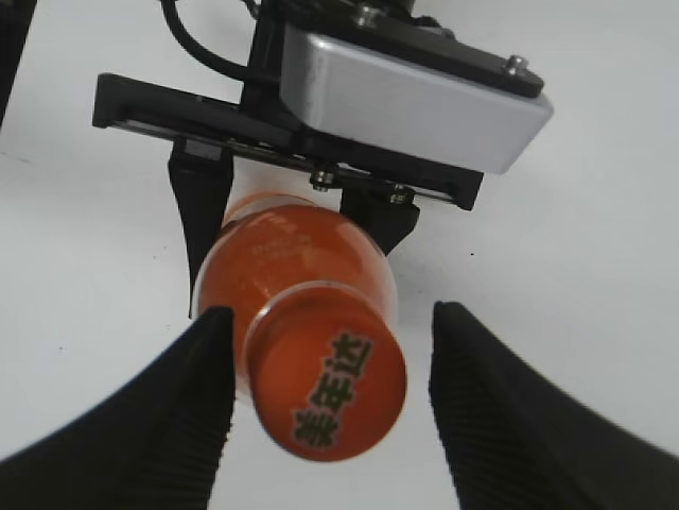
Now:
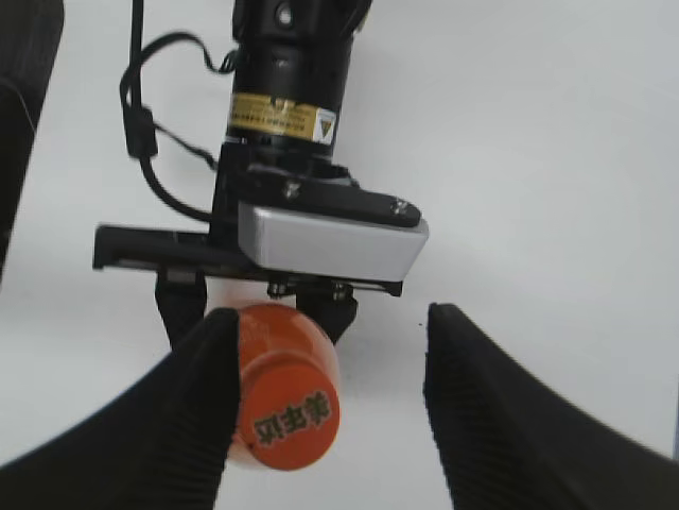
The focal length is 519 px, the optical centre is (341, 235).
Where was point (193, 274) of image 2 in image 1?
[218, 149]
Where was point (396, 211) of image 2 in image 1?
[511, 72]
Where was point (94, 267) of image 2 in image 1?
[95, 125]
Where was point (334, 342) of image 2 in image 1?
[383, 257]
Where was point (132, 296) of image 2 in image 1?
[150, 182]
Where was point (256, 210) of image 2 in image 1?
[311, 40]
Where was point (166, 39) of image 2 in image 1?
out of view
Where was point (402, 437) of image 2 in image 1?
hidden
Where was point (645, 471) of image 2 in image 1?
on the gripper
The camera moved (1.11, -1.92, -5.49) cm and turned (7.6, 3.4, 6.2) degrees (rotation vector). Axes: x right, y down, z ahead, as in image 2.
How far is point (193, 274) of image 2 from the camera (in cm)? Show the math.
Match in image 1: (218, 149)
Lens distortion: small
Corrected for the turn = (218, 149) rotated by (-7.6, -3.4, -6.2) degrees = (182, 233)
Disparity in y = 233 - 274 = -41 px
Pixels from centre = 233 - 235 = -2 px
Depth = (focal length · move down - pixels from centre · move ahead) / disparity = (519 · (-1.92) - (-2) · (-5.49)) / (-41) = (-996.48 - 10.98) / (-41) = -1007.46 / (-41) = 24.6 cm
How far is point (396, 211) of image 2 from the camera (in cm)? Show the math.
Match in image 1: (511, 72)
Lens distortion: small
Corrected for the turn = (511, 72) rotated by (-7.6, -3.4, -6.2) degrees = (459, 132)
Disparity in y = 132 - 211 = -79 px
Pixels from centre = 132 - 235 = -103 px
Depth = (focal length · move down - pixels from centre · move ahead) / disparity = (519 · (-1.92) - (-103) · (-5.49)) / (-79) = (-996.48 - 565.47) / (-79) = -1561.95 / (-79) = 19.8 cm
